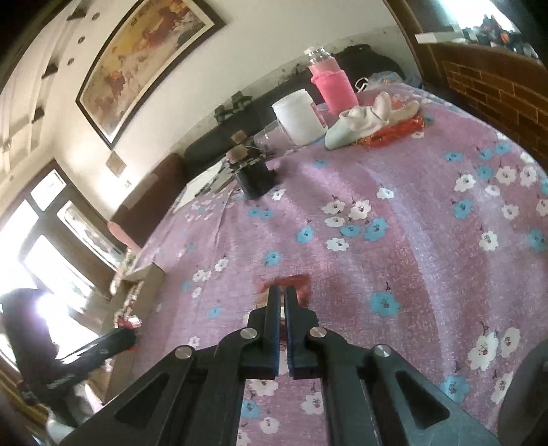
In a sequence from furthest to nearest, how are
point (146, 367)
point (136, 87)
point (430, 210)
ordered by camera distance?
point (136, 87), point (146, 367), point (430, 210)

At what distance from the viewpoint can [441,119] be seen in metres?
0.196

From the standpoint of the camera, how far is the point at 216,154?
153.0 cm

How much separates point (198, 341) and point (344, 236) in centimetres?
19.7

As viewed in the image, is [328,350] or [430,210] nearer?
[328,350]

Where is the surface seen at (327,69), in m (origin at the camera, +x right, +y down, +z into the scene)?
(0.104, -0.361, 0.345)

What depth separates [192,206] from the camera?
56.3cm

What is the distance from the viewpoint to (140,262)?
0.511 meters

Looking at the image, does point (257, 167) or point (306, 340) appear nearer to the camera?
point (306, 340)

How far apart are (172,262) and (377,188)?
38.3 centimetres

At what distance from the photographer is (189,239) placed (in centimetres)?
40.5

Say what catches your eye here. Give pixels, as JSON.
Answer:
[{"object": "thin red wrapper", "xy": [298, 284]}]

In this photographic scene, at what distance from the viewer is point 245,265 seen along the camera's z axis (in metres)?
0.253

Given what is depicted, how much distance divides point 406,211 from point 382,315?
0.322 ft

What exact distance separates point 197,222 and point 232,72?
4.924 feet

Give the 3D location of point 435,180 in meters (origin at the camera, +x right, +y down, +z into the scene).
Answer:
(0.161, -0.057, 0.170)

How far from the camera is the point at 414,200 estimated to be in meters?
0.172

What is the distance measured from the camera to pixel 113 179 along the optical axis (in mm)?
2097
